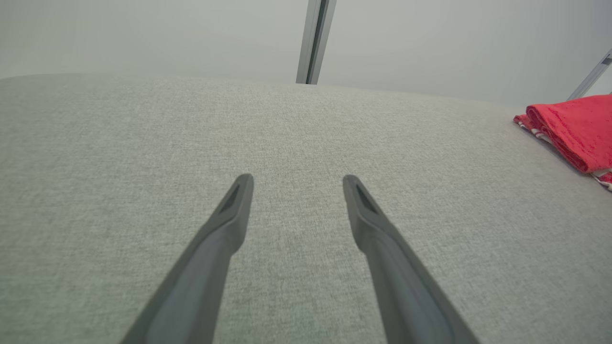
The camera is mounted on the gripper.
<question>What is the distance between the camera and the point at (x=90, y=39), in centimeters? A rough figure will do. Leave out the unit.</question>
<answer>50</answer>
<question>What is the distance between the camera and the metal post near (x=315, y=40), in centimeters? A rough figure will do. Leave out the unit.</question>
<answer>62</answer>
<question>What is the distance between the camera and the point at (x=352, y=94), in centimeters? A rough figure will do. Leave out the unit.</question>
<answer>34</answer>
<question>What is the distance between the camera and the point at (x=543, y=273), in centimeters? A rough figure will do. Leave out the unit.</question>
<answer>16</answer>
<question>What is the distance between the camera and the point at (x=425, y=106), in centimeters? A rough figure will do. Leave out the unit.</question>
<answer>35</answer>
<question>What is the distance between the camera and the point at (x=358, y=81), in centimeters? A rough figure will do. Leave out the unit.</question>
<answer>70</answer>
